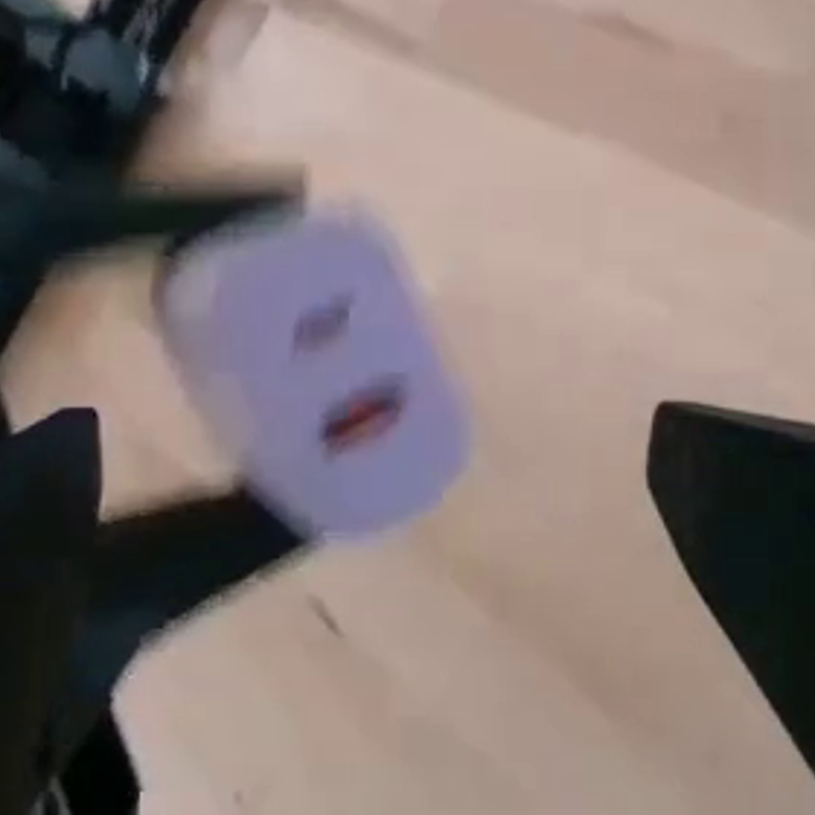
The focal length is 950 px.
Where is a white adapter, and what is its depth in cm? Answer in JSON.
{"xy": [292, 318], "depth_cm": 13.0}
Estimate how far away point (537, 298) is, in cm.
40.2
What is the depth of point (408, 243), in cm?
44.6
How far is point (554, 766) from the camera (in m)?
0.348
